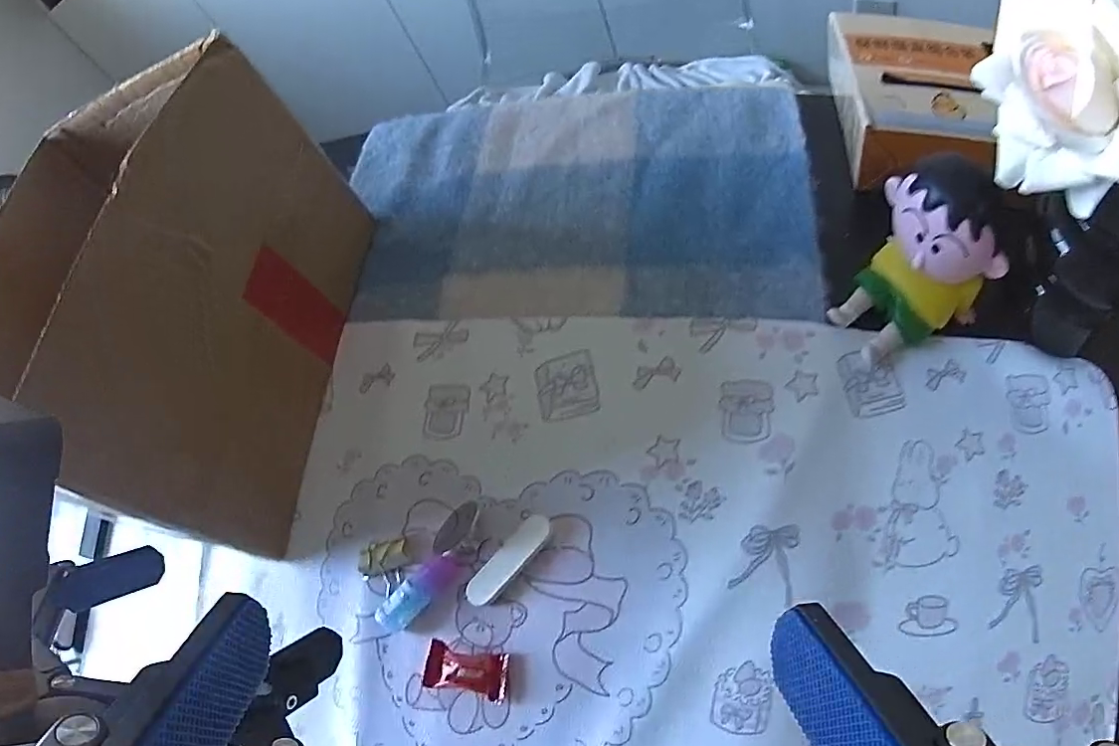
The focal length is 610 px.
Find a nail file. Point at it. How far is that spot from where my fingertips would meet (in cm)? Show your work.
Where the fingertips would meet: pixel (524, 597), depth ≈ 12.9 cm
Nail file: pixel (495, 574), depth ≈ 33.8 cm
Forward = object depth - fingertip depth = 33.8 - 12.9 = 20.9 cm
Right of the fingertips ≈ -1.4 cm
Down from the fingertips ≈ 4.6 cm
Distance = √(forward² + right² + down²) = √(20.9² + (-1.4)² + 4.6²) = 21.4 cm
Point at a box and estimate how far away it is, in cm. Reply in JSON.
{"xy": [158, 286], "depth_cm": 28.1}
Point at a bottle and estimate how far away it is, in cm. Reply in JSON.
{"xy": [441, 570], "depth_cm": 34.9}
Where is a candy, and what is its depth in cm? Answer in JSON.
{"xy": [484, 672], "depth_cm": 32.0}
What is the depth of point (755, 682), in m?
0.281
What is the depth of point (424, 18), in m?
1.086
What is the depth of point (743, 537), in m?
0.309
